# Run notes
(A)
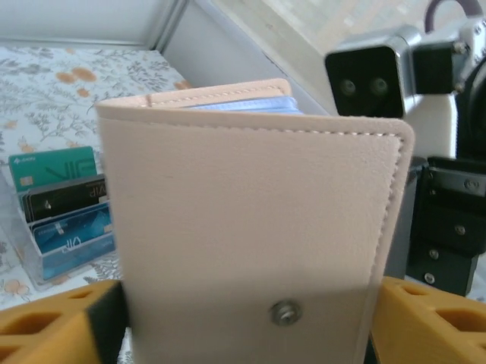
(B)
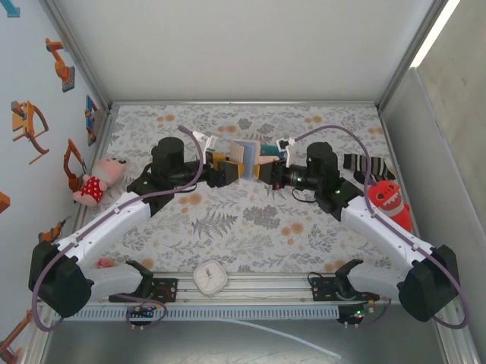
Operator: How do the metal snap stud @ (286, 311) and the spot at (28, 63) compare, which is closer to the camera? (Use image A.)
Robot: metal snap stud @ (286, 311)
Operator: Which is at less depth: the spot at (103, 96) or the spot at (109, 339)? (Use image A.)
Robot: spot at (109, 339)
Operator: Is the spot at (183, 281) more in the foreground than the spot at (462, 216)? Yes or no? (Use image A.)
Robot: Yes
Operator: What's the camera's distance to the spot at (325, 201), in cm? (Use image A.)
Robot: 7.1
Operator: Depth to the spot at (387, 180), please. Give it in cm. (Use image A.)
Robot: 7.0
